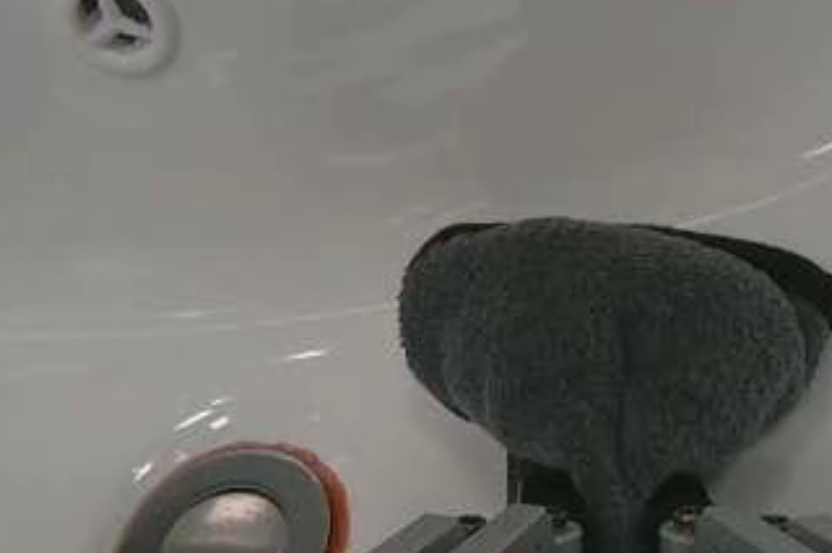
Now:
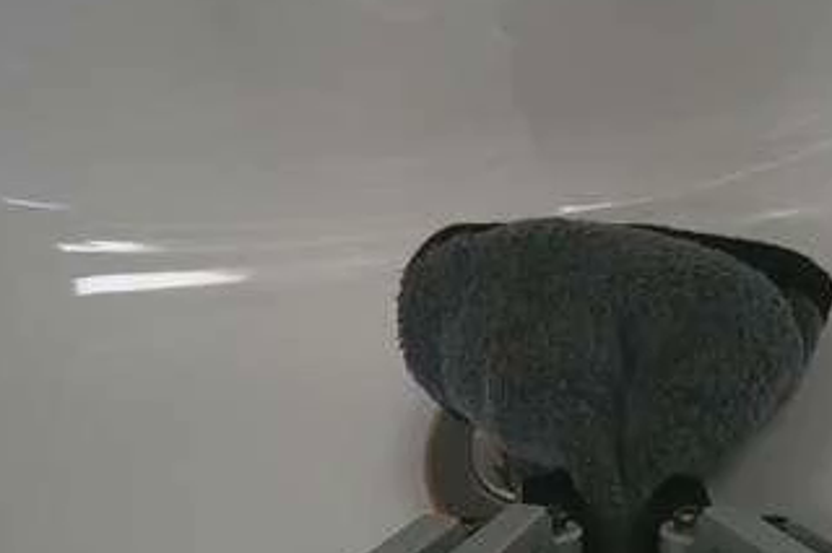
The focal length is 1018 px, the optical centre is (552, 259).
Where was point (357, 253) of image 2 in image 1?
[69, 354]
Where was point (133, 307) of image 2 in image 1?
out of view
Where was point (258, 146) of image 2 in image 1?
out of view
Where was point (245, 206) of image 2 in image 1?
out of view
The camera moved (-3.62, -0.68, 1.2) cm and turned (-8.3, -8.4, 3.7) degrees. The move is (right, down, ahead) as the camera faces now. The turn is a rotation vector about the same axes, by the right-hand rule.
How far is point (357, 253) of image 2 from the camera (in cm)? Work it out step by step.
In image 1: (69, 354)
Lens distortion: small
Corrected for the turn = (69, 354) rotated by (8.3, 8.4, -3.7) degrees = (245, 229)
Shift in x = 245 - 357 = -112 px
Pixels from centre = 245 - 552 = -307 px
Depth = (focal length · move right - pixels from centre · move ahead) / shift = (1018 · (-3.62) - (-307) · 1.2) / (-112) = (-3685.16 - (-368.4)) / (-112) = -3316.76 / (-112) = 29.6 cm
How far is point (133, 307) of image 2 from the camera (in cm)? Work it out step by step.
In image 1: out of view, so can't triangulate
Depth ≈ 30.2 cm
